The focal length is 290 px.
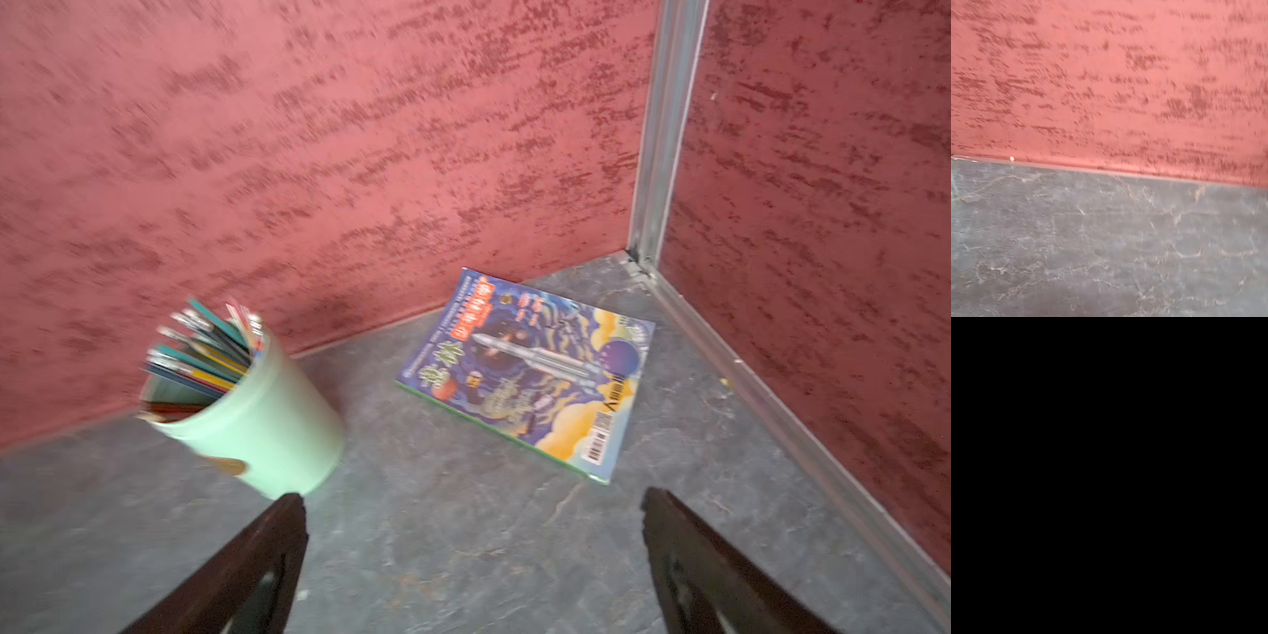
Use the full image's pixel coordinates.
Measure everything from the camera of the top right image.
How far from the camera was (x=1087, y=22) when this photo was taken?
1.339 feet

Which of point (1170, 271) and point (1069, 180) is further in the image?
point (1069, 180)

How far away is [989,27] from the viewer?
1.355 feet

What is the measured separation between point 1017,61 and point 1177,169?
0.315 meters

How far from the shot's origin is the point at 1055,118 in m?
0.483

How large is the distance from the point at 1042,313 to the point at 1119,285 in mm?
92

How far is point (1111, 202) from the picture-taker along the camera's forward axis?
0.436m

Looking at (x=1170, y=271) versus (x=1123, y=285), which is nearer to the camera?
(x=1123, y=285)

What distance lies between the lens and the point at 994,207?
0.404 m

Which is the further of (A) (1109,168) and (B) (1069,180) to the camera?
(A) (1109,168)

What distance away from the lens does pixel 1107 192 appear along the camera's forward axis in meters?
0.454

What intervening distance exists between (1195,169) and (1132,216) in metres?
0.168

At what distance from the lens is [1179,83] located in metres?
0.447

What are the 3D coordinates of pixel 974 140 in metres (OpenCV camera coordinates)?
(-0.252, -0.030, 0.513)

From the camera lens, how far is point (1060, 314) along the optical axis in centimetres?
29.0

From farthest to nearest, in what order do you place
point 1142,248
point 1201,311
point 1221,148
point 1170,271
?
point 1221,148 > point 1142,248 > point 1170,271 > point 1201,311

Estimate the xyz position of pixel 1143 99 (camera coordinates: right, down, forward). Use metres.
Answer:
(0.049, -0.083, 0.462)

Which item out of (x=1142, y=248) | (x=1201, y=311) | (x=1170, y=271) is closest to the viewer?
(x=1201, y=311)

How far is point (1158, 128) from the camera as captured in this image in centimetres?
48.6

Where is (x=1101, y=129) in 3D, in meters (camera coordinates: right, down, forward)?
(-0.017, -0.043, 0.492)

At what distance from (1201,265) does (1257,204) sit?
0.539 feet

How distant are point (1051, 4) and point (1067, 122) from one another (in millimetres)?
160

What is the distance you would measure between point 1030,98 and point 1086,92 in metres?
0.093
